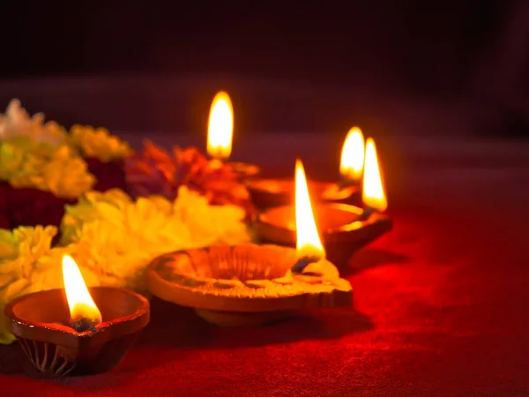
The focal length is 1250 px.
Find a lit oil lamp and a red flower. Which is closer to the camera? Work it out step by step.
Lit oil lamp: pixel (253, 277), depth ≈ 53.3 cm
Red flower: pixel (183, 173), depth ≈ 66.2 cm
Compare the depths: 53.3 < 66.2
Answer: lit oil lamp
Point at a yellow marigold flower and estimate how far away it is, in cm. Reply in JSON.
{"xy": [145, 230], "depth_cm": 55.0}
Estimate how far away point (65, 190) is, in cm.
63.1
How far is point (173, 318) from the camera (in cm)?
51.3
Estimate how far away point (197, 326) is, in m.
0.503
